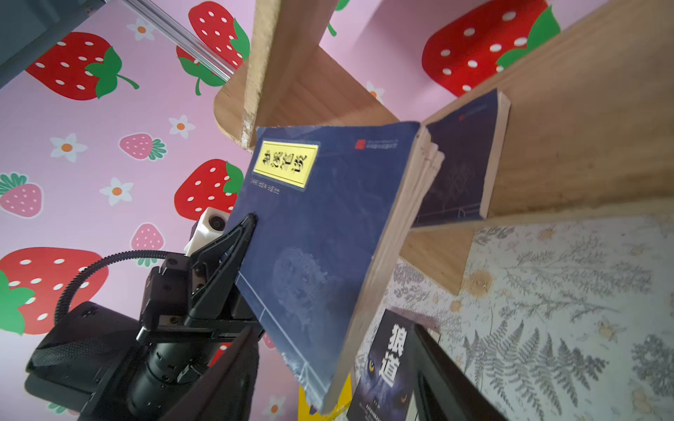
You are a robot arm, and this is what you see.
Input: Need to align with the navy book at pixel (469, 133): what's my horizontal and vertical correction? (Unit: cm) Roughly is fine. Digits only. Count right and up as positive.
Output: [14, 4]
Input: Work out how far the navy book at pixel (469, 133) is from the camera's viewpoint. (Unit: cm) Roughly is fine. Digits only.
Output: 24
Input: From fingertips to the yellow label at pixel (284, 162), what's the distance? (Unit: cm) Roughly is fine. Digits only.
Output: 14
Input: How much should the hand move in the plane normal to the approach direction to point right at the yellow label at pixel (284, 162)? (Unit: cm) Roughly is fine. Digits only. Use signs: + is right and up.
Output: [-4, 3]
